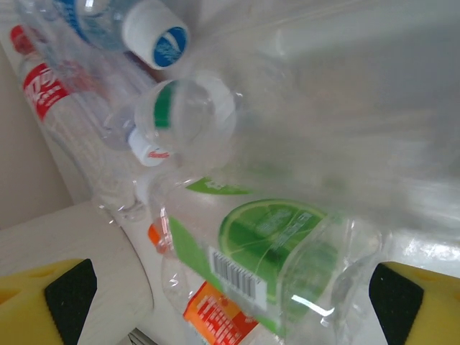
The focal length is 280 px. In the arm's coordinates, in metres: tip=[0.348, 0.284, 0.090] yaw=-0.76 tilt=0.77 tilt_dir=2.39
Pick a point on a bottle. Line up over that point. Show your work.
Bottle: pixel (141, 26)
Going straight down, the gripper lands at: (287, 230)
Offset right in the image ≈ -0.101 m
Offset up in the image ≈ 0.073 m
Image right, in the arm's axes = (cos(yaw), sin(yaw)) = (cos(-0.76), sin(-0.76)) = (0.725, -0.689)
Image up, in the arm's axes = (-sin(yaw), cos(yaw)) = (0.689, 0.725)
Move = offset right * image right + offset up * image up = -0.101 * (0.725, -0.689) + 0.073 * (0.689, 0.725) = (-0.023, 0.123) m
Target = tip + move = (0.348, 0.284) + (-0.023, 0.123) = (0.325, 0.407) m
Distance to move = sqrt((-0.023)^2 + 0.123^2) = 0.125 m
Already lined up (within 0.02 m)? 0.125 >= 0.02, so no
